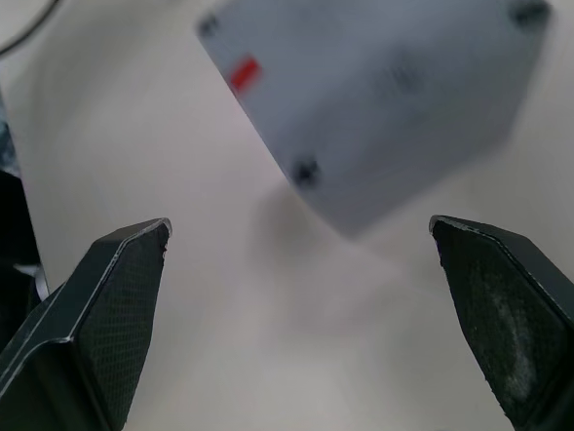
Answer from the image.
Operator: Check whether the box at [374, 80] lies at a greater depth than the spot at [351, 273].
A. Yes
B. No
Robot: B
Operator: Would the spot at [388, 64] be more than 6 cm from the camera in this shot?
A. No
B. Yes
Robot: B
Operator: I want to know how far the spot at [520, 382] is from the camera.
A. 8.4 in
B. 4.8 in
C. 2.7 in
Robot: C
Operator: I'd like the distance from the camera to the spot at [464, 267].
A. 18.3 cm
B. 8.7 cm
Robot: B
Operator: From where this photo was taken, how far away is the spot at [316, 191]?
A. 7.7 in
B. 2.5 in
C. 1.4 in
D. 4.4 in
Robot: D
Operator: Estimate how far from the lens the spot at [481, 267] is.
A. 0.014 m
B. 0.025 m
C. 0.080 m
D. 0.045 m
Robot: C
